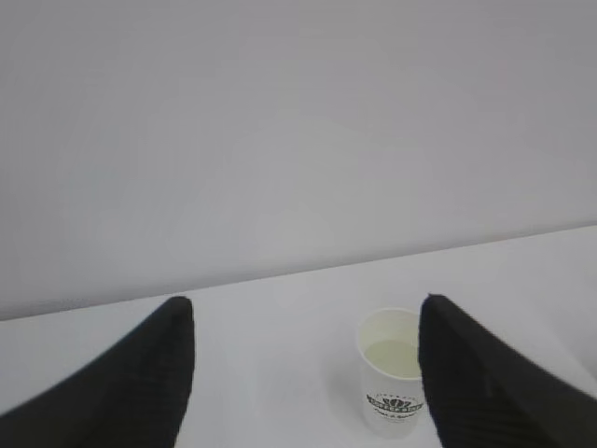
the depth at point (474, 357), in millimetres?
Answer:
Somewhere near 86 mm.
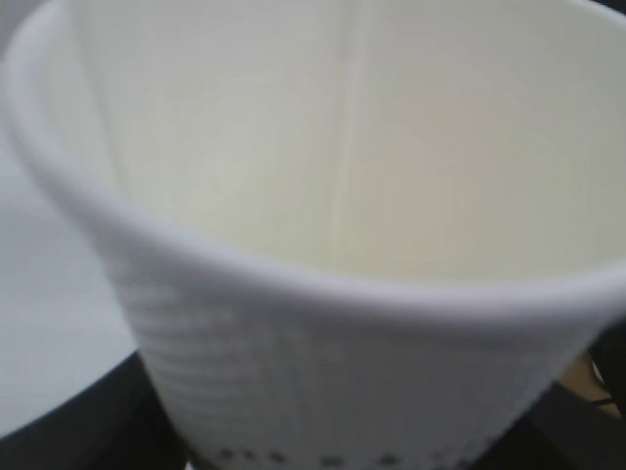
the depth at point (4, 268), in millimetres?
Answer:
Somewhere near 266 mm.
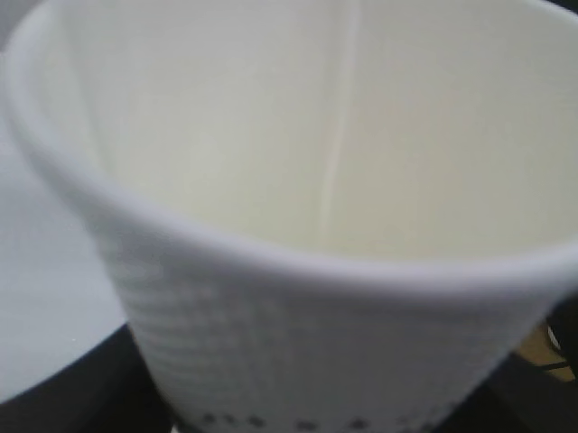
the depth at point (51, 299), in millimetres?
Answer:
Somewhere near 239 mm.
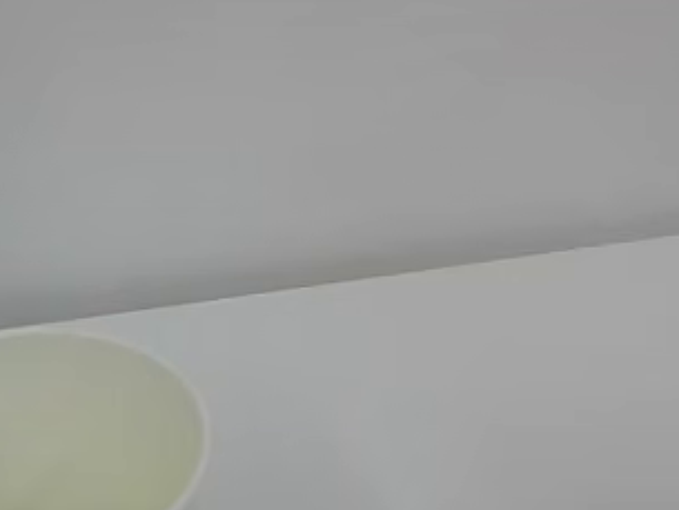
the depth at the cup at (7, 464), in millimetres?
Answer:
Somewhere near 304 mm.
